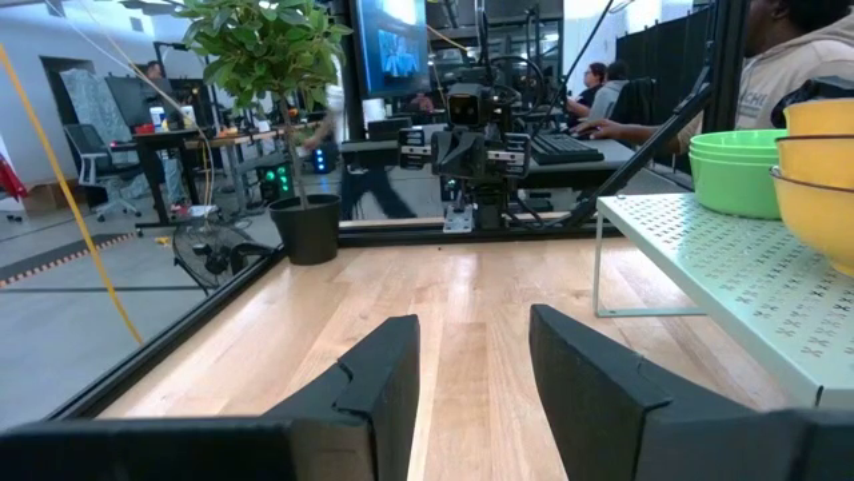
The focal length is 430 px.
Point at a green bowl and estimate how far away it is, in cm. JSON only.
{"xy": [734, 186], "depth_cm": 34.4}
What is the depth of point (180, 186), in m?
4.388
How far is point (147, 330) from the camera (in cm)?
247.1
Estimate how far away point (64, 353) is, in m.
2.323
